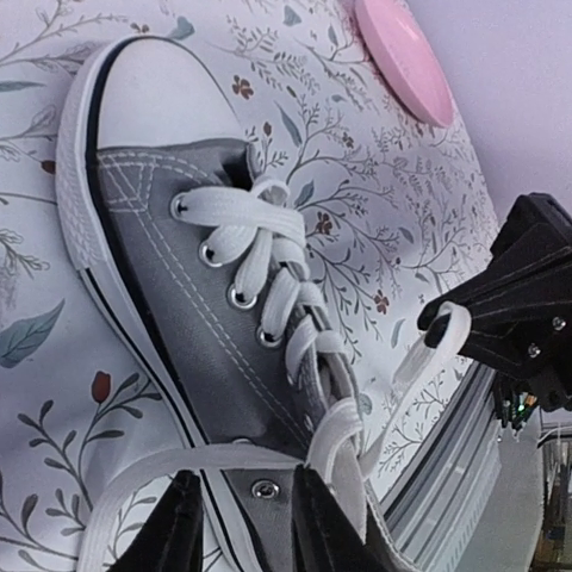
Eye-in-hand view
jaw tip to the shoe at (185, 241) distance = 7.2 cm.
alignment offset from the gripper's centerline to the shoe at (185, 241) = 1.9 cm to the left and 4.6 cm up.
